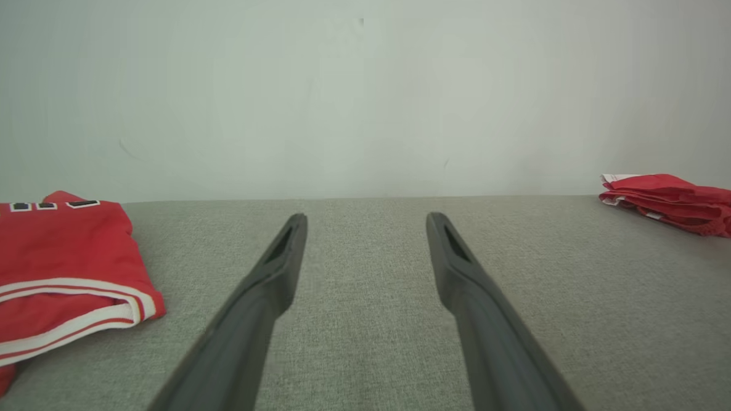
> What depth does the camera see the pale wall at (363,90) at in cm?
around 48.9 centimeters
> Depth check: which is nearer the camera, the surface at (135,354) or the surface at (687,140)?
the surface at (135,354)
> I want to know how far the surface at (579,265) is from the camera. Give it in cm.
around 28.4 centimeters
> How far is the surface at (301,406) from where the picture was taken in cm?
around 16.2 centimeters
